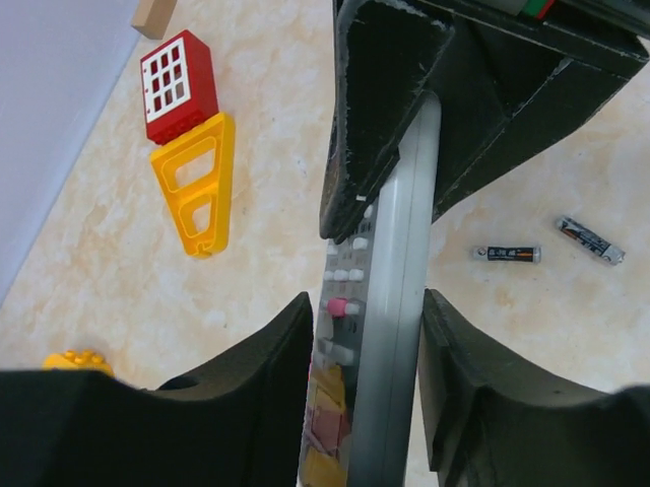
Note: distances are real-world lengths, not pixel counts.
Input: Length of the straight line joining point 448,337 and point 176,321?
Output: 35.6 cm
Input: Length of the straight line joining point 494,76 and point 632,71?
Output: 3.0 cm
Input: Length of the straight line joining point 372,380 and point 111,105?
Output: 53.2 cm
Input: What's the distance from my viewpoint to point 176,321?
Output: 41.2 cm
